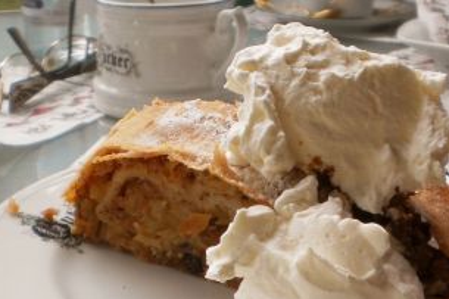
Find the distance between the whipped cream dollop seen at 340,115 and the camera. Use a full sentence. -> From the lens, the whipped cream dollop seen at 340,115 is about 46.0 cm away.
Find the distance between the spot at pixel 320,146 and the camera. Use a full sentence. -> From the lens, the spot at pixel 320,146 is about 46.3 cm away.
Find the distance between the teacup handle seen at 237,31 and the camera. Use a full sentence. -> From the lens, the teacup handle seen at 237,31 is about 66.1 cm away.
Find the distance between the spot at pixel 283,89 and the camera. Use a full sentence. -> From the lens, the spot at pixel 283,89 is about 46.7 cm away.
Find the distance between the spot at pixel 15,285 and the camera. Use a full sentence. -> From the lens, the spot at pixel 15,285 is about 47.2 cm away.
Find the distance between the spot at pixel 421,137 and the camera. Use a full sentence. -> From the lens, the spot at pixel 421,137 is about 45.6 cm away.
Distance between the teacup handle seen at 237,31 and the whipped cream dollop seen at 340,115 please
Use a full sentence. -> The Euclidean distance from the teacup handle seen at 237,31 to the whipped cream dollop seen at 340,115 measures 21.2 cm.
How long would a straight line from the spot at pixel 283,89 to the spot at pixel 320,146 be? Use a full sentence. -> Taking depth into account, the spot at pixel 283,89 and the spot at pixel 320,146 are 2.6 cm apart.
